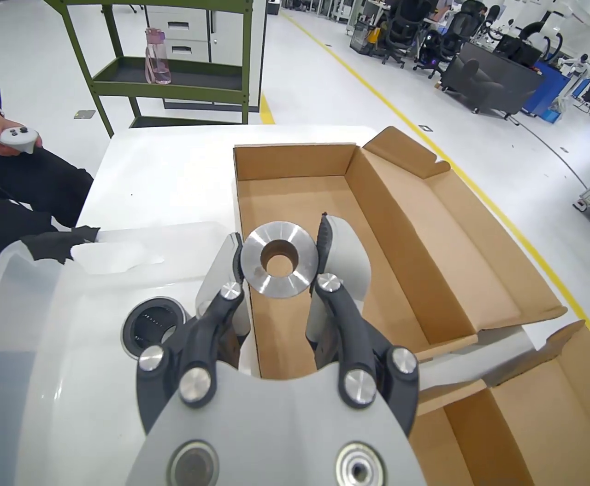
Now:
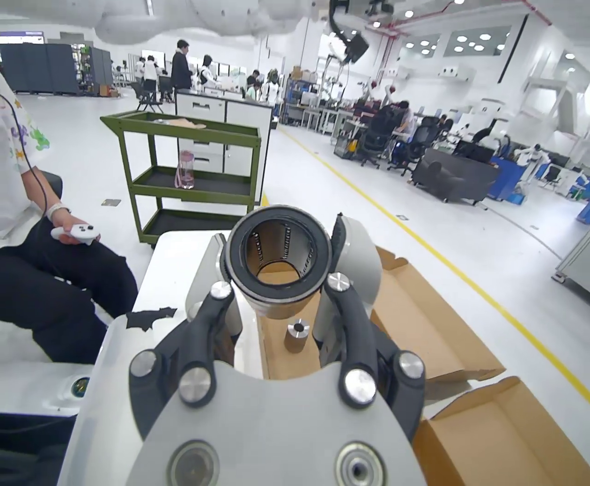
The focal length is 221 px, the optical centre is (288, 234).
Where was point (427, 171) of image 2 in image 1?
[460, 72]
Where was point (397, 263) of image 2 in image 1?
[436, 168]
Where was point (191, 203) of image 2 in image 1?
[176, 109]
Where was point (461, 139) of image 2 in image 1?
[505, 35]
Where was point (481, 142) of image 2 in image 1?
[529, 40]
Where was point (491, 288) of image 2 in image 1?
[510, 212]
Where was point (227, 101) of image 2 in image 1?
out of view
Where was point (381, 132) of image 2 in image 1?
[412, 18]
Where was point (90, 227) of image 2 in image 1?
[23, 130]
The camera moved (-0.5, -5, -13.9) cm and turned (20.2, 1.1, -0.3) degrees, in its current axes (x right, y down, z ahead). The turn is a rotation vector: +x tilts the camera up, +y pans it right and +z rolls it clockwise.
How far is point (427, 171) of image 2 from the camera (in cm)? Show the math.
Same point in image 1: (460, 72)
Lens distortion: too large to triangulate
Depth ≈ 308.5 cm
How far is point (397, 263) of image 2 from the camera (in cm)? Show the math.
Same point in image 1: (436, 168)
Lens distortion: too large to triangulate
Depth ≈ 61.1 cm
